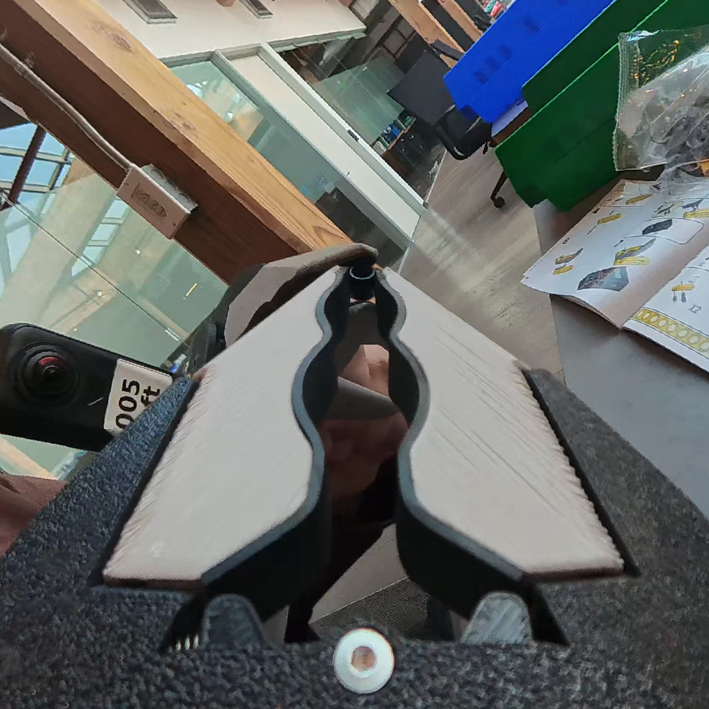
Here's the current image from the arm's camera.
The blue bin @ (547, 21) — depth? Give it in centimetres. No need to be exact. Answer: 69 cm.
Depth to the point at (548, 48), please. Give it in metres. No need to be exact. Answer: 0.72 m.
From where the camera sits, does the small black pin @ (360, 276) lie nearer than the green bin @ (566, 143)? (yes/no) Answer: Yes.
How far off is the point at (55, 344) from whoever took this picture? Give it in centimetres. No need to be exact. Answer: 23 cm.
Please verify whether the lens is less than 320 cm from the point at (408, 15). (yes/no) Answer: No.
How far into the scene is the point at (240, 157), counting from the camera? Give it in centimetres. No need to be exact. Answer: 96 cm.
